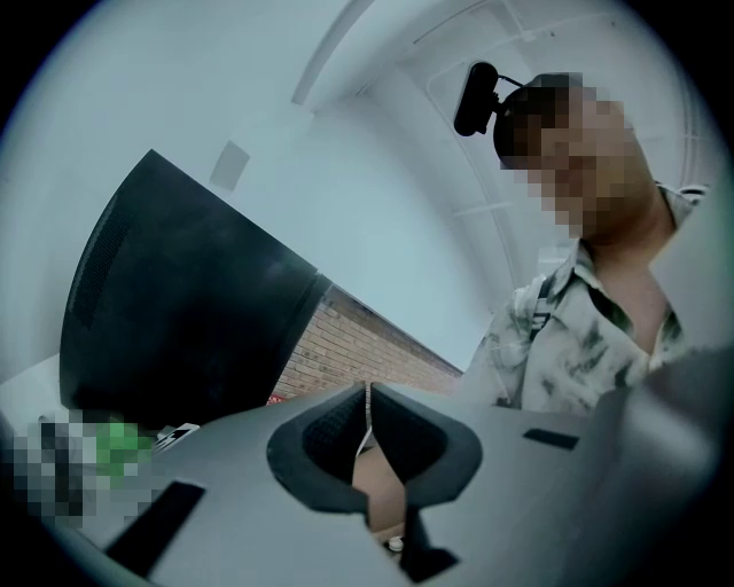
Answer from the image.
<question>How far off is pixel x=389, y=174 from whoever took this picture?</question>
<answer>143.4 centimetres</answer>
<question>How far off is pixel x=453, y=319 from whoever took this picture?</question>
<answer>230.7 centimetres</answer>
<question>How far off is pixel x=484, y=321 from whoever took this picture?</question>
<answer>315.4 centimetres</answer>
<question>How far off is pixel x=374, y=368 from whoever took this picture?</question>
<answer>162.0 centimetres</answer>
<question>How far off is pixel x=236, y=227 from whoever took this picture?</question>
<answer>21.2 centimetres</answer>
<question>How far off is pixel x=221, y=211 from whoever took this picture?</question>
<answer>19.5 centimetres</answer>
